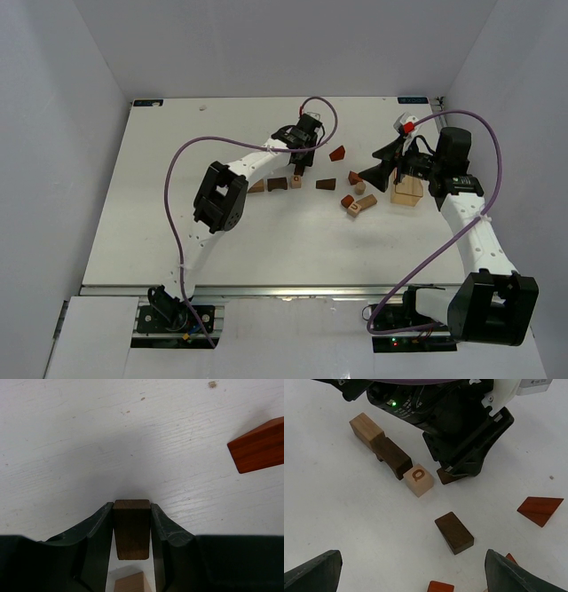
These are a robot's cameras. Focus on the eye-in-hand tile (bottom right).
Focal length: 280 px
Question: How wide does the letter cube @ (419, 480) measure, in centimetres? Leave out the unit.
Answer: 3.5

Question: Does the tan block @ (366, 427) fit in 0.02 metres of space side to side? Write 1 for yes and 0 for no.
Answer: 0

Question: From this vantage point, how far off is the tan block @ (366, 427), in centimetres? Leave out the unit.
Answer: 44.7

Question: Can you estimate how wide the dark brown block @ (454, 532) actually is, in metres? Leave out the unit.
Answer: 0.031

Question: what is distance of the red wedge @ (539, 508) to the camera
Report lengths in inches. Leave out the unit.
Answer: 14.2

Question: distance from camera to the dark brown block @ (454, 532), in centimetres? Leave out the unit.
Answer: 37.3

